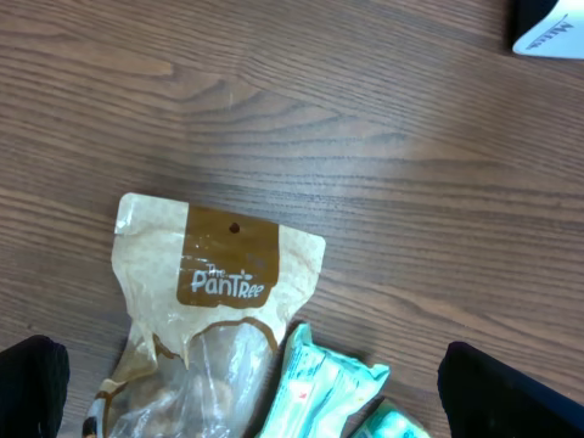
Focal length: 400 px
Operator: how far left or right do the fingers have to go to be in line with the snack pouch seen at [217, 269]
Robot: Left 2.0 cm.
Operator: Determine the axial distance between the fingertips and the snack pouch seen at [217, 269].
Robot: ~14.2 cm.
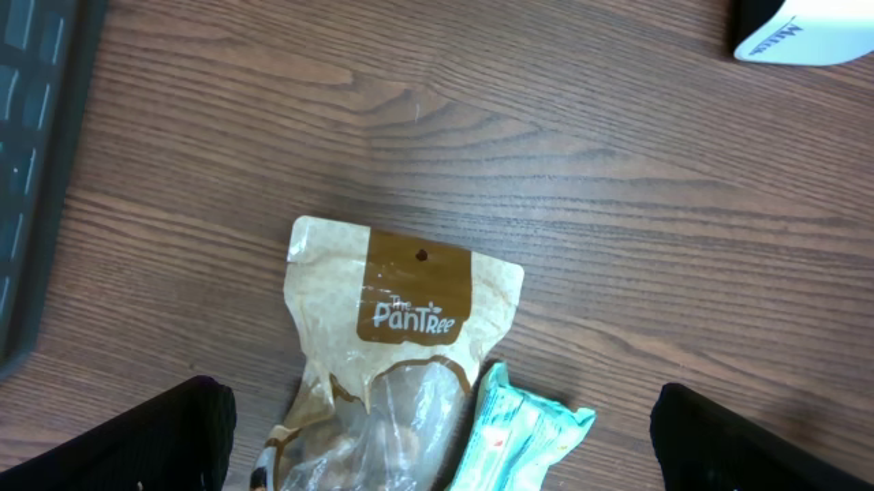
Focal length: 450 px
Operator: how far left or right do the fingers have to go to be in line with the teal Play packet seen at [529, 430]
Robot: Right 5.7 cm.
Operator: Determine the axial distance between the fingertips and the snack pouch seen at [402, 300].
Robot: ~14.2 cm.
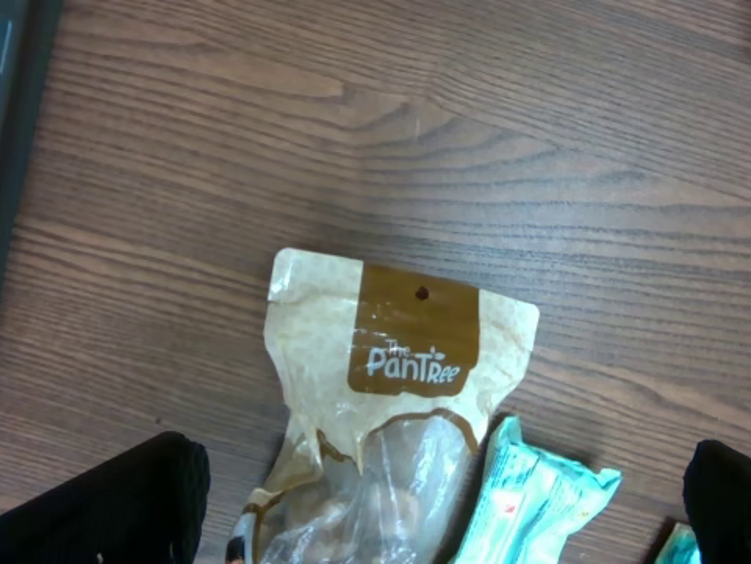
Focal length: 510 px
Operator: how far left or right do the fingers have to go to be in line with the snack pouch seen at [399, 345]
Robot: Left 2.0 cm.
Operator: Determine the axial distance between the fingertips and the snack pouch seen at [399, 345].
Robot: ~14.2 cm.
